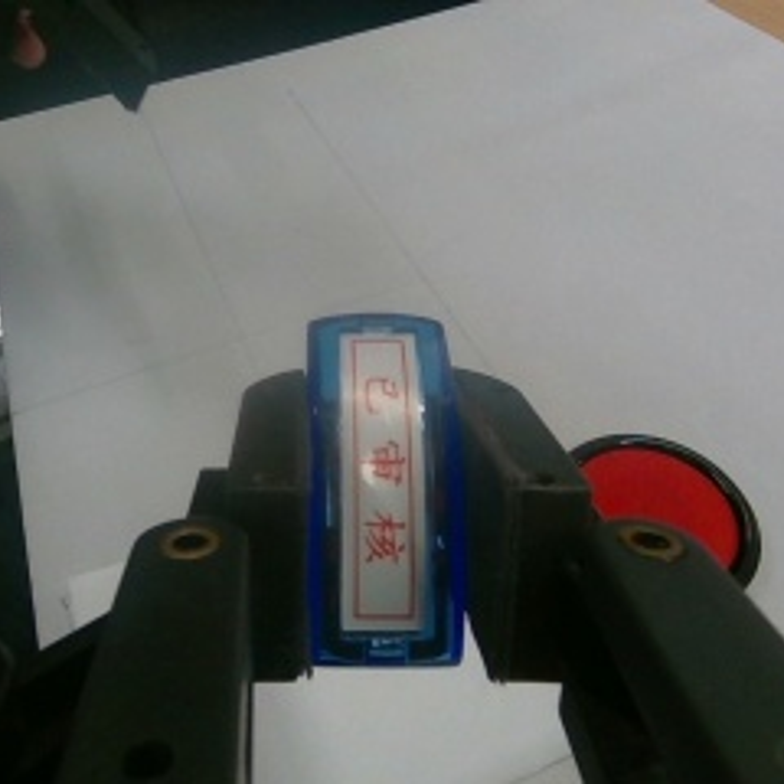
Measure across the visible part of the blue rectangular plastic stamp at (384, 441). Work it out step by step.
Physical size: about 4.9 cm
Opposite edges: (383, 314), (388, 664)
Apparent size = sqrt((388 - 383)^2 + (664 - 314)^2) = 350 px
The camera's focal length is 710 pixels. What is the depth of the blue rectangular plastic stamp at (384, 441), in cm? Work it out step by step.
Distance from the camera = focal length * physical size / apparent size = 710 * 4.9 / 350 = 9.9 cm
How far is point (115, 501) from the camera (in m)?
0.279
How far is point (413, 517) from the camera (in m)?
0.090
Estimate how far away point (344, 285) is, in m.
0.343
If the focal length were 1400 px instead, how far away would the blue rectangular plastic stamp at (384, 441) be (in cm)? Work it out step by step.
Distance from the camera = focal length * physical size / apparent size = 1400 * 4.9 / 350 = 19.6 cm
